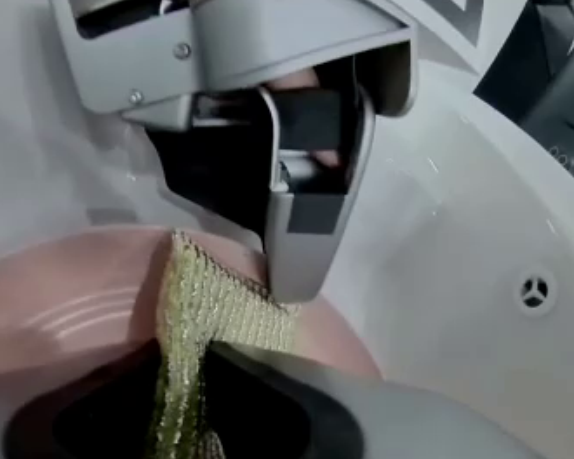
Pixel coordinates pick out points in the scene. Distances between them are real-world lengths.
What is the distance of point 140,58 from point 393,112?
0.096 metres

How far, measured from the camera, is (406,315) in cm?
20.2

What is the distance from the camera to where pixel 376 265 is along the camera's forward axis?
23.9 cm

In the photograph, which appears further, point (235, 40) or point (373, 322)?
point (373, 322)

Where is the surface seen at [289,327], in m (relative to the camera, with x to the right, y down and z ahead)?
(0.003, 0.054, 0.144)

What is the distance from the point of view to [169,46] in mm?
74

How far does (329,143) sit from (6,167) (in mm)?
143

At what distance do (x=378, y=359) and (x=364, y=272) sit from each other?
0.241 feet

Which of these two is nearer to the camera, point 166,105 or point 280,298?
point 166,105

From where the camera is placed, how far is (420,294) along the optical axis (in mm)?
203

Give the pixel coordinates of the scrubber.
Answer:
[186,372]

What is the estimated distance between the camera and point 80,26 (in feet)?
0.210

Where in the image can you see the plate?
[9, 324]

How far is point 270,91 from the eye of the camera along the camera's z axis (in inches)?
3.92

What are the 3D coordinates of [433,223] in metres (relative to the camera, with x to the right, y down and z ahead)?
(0.123, -0.004, 0.223)

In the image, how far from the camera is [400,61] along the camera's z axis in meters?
0.082

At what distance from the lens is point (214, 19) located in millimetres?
64

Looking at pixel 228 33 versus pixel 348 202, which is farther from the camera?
pixel 348 202

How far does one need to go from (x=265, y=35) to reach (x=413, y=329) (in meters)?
0.203
